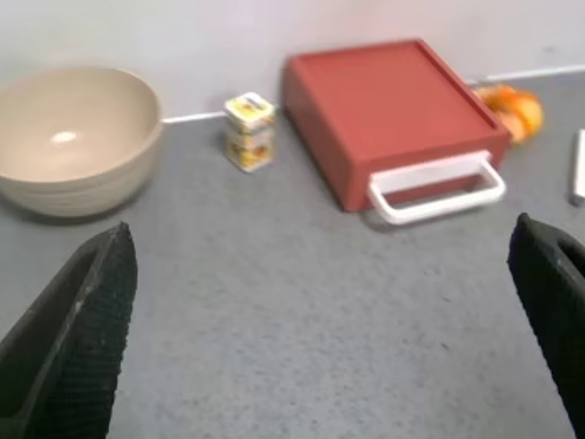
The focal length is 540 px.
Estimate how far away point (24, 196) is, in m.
0.518
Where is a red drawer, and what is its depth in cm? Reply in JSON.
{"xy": [399, 116], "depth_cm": 62.0}
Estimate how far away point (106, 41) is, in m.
0.612
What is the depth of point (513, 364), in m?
0.506
